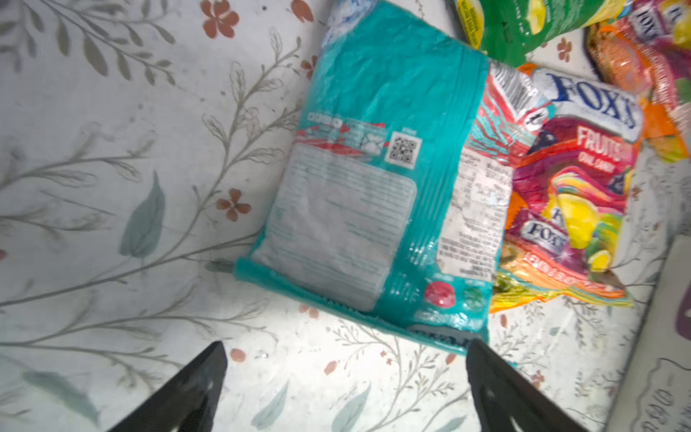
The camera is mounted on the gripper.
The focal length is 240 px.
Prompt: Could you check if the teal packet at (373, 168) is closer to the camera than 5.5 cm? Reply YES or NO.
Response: NO

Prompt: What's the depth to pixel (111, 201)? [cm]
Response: 10.1

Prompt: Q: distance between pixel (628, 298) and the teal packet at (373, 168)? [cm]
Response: 20.9

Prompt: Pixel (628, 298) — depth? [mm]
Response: 167

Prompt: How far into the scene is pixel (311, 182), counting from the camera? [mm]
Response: 101

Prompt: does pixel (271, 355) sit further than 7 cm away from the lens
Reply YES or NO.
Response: YES

